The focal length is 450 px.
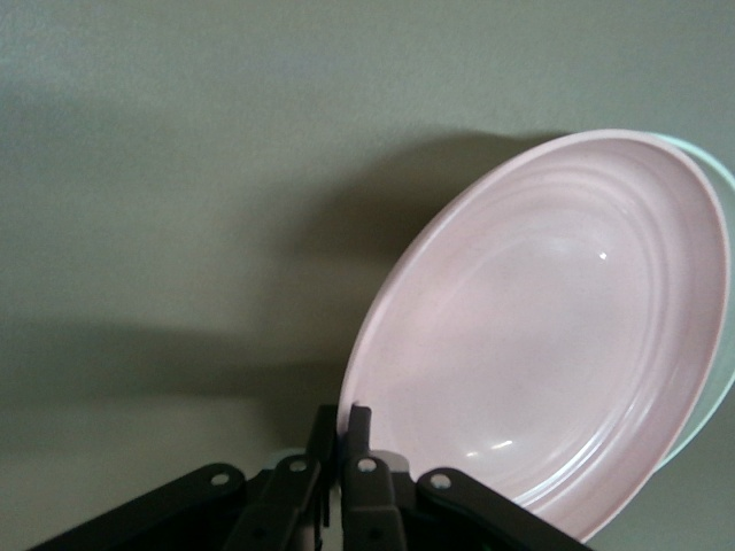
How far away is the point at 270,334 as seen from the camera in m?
0.19

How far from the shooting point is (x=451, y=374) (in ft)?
0.64

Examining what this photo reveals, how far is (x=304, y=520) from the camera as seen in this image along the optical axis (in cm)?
10.2

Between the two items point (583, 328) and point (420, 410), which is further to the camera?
point (583, 328)

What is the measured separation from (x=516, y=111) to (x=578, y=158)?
0.04 m

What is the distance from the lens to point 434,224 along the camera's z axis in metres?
0.15

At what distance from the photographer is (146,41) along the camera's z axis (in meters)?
0.15

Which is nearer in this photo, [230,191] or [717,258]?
[230,191]

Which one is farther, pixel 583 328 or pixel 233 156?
pixel 583 328

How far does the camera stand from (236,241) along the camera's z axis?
17.4 cm

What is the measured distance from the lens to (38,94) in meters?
0.14

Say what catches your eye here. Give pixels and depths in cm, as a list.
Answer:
- pale pink plate [551, 333]: 20.8 cm

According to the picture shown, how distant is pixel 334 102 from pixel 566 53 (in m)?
0.10

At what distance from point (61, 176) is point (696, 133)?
0.897 feet

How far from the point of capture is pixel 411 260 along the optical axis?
0.482 feet

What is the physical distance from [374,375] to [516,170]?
0.09 metres

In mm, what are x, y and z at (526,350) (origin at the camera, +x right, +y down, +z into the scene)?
(72, 33, 206)

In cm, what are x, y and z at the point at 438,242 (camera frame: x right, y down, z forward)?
(2.4, -1.4, 16.3)
